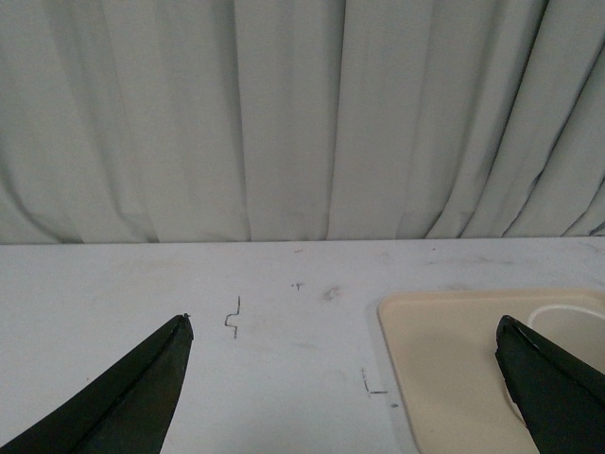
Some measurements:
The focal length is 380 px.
Operator: Which is the more distant of the point at (543, 346) and the point at (288, 87)?
Robot: The point at (288, 87) is further away.
Operator: I want to know how far the point at (507, 340) is from the camera. Measure in centimeters. No need to be exact.
Robot: It's about 10 cm away.
Operator: how far is it the point at (86, 374) to the point at (392, 369)
Measure in centimeters. No need to be exact.
Robot: 31 cm or so.
Operator: Find the distance between the point at (392, 369) and the camera. Measure in centimeters. No need to be exact.
Robot: I'd say 39 cm.
